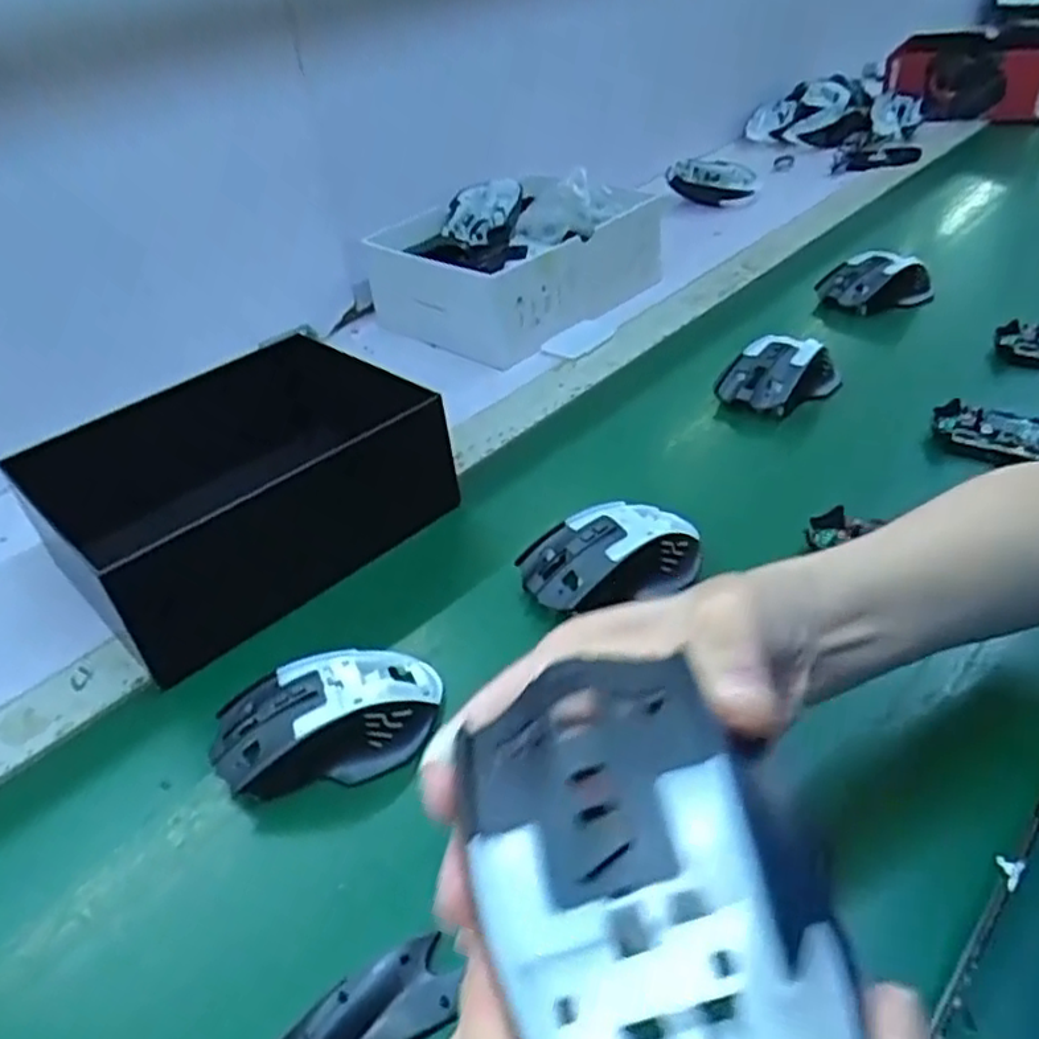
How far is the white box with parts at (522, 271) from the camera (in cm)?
82.9
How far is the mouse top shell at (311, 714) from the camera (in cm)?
41.9
